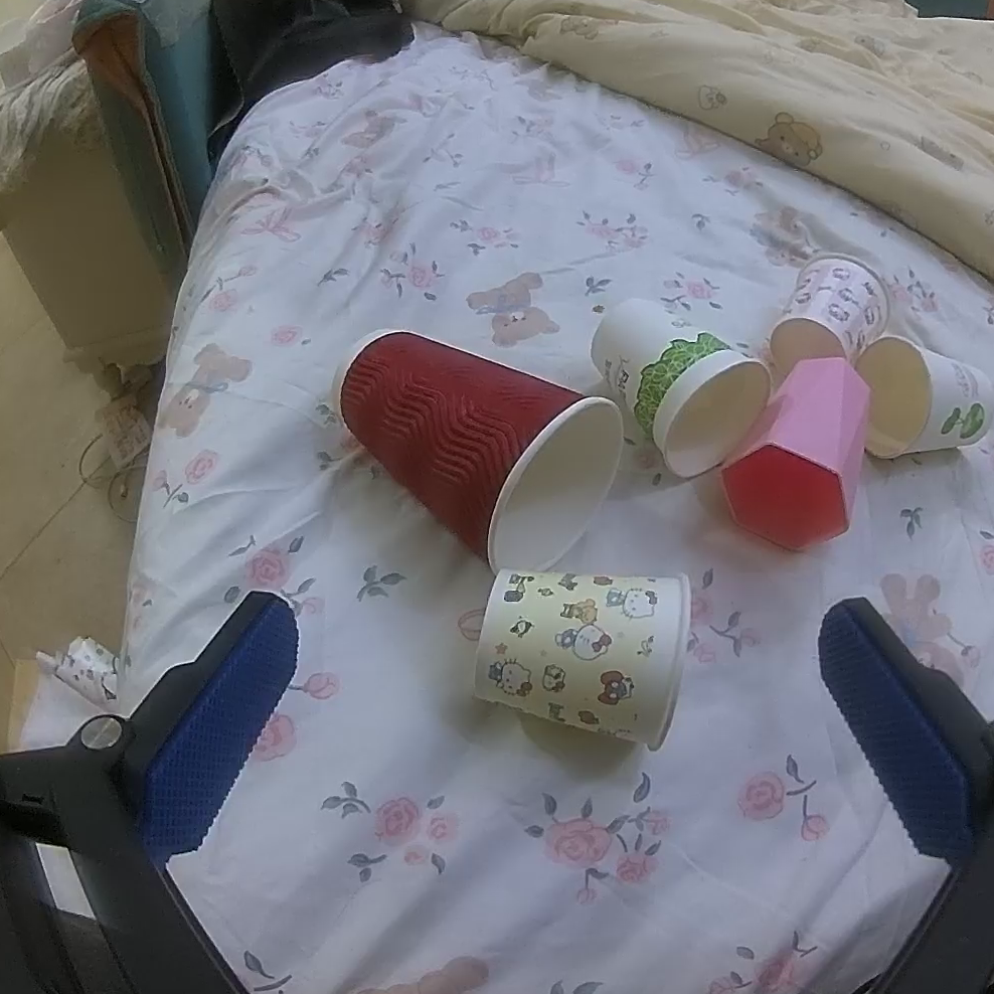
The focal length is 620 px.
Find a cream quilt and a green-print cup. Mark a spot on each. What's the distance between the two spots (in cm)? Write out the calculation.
Cream quilt: at (968, 129), depth ≈ 53.0 cm
Green-print cup: at (694, 392), depth ≈ 28.0 cm
Difference across the image ≈ 51.5 cm
Depth difference = 53.0 - 28.0 = 25.0 cm
Total distance = √(difference across the image² + depth difference²) = √(51.5² + 25.0²) = 57.2 cm
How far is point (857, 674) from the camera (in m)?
0.092
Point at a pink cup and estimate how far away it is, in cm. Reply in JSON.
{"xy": [790, 479], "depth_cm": 27.3}
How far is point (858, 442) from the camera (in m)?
0.295
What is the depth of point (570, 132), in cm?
55.4
